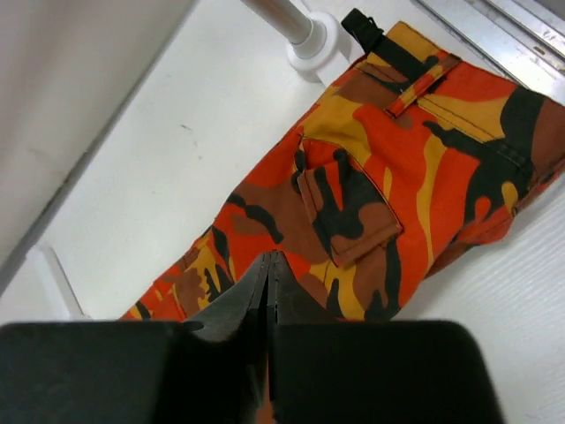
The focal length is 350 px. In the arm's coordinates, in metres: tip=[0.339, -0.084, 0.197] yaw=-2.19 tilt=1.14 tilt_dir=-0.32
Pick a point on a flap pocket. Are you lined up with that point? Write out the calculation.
Flap pocket: pixel (349, 208)
Going straight down, the gripper lands at: (364, 264)
Offset right in the picture ≈ -0.009 m
Offset up in the picture ≈ 0.040 m
Picture right, in the arm's axes = (cos(yaw), sin(yaw)) = (cos(-2.19), sin(-2.19)) = (-0.580, -0.814)
Picture up, in the arm's axes = (-sin(yaw), cos(yaw)) = (0.814, -0.580)
Move = offset right · picture right + offset up · picture up = -0.009 · (-0.580, -0.814) + 0.040 · (0.814, -0.580) = (0.038, -0.016) m
Goal = tip + move = (0.339, -0.084) + (0.038, -0.016) = (0.377, -0.100) m
Length of the move = √(0.038² + (-0.016)²) = 0.041 m
Lined up (within 0.02 m)? 0.041 ≥ 0.02, so no
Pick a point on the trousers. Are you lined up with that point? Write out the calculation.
Trousers: pixel (397, 177)
Going straight down, the gripper lands at: (364, 264)
Offset right in the picture ≈ 0.026 m
Offset up in the picture ≈ 0.058 m
Picture right, in the arm's axes = (cos(yaw), sin(yaw)) = (cos(-2.19), sin(-2.19)) = (-0.580, -0.814)
Picture up, in the arm's axes = (-sin(yaw), cos(yaw)) = (0.814, -0.580)
Move = offset right · picture right + offset up · picture up = 0.026 · (-0.580, -0.814) + 0.058 · (0.814, -0.580) = (0.032, -0.055) m
Goal = tip + move = (0.339, -0.084) + (0.032, -0.055) = (0.371, -0.139) m
Length of the move = √(0.032² + (-0.055)²) = 0.064 m
Lined up (within 0.02 m)? 0.064 ≥ 0.02, so no
